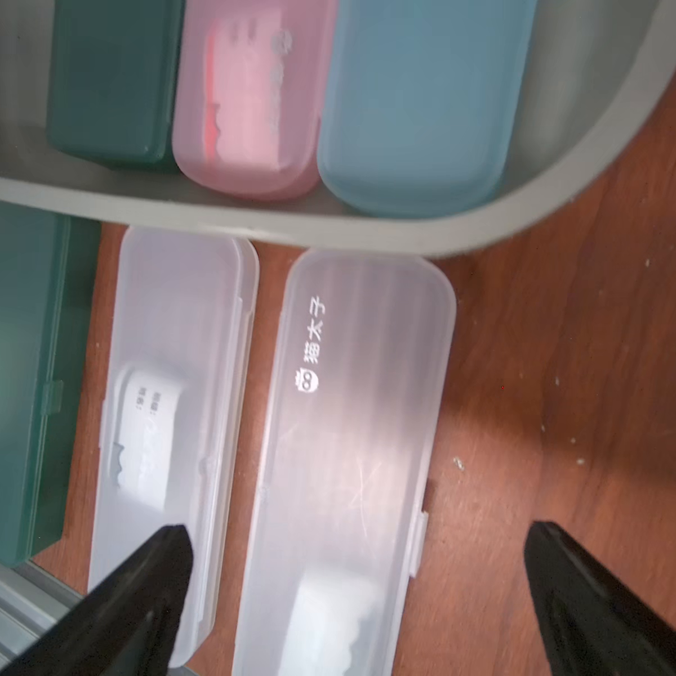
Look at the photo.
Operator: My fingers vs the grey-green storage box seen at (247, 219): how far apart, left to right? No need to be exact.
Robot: 37 mm to the left
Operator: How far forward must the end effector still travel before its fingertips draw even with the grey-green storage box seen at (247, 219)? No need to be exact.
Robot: 55 mm
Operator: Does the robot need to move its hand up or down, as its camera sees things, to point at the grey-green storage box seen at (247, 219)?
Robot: Up
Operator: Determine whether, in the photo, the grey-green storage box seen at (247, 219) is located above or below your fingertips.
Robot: Above
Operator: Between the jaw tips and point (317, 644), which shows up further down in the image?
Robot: Point (317, 644)
